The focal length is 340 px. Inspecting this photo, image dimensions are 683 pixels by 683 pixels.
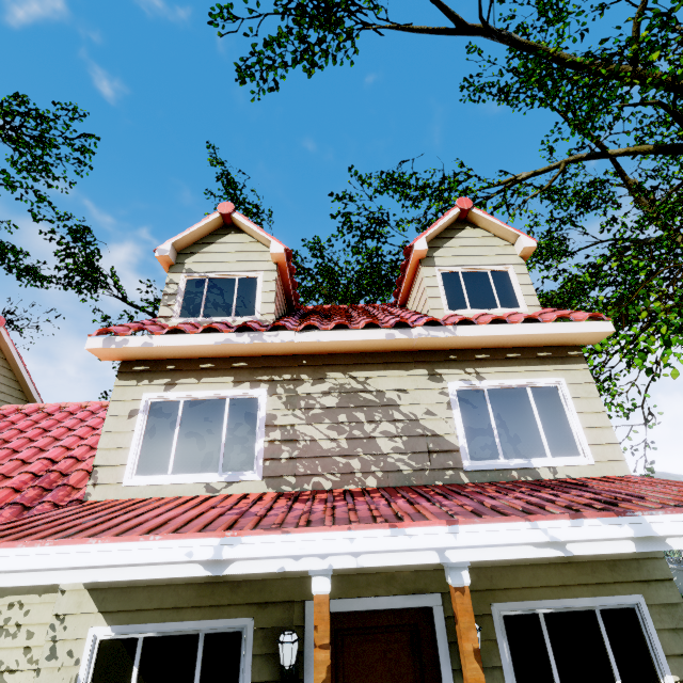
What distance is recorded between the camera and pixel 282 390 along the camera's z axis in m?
5.62

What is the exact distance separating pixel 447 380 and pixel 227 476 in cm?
378

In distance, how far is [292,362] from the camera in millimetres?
5855

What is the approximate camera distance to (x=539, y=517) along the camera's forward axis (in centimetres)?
302

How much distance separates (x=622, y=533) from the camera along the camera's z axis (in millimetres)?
2969

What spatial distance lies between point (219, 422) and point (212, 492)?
1035 millimetres

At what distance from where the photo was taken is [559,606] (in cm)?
437

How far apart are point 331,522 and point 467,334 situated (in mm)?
3751

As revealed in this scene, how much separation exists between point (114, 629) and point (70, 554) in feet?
7.51

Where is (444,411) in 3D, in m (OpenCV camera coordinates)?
(1.66, 1.13, 5.51)

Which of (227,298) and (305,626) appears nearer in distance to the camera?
(305,626)

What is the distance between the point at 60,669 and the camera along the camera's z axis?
4.03 meters

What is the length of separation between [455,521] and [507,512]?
56 cm

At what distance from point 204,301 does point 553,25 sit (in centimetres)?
2599

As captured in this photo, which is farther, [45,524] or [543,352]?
[543,352]

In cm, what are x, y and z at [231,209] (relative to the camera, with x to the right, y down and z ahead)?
(-227, -271, 702)

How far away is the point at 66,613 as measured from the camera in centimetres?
426

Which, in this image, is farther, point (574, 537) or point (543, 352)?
point (543, 352)

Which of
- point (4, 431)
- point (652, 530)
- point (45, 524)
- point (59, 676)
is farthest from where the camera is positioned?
point (4, 431)

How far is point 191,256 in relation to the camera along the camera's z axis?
687 cm

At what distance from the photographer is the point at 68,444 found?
737 cm

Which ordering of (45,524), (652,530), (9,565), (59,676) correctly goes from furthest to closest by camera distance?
1. (59,676)
2. (45,524)
3. (652,530)
4. (9,565)

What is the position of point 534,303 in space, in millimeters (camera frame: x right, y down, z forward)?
(3647, -717, 6465)
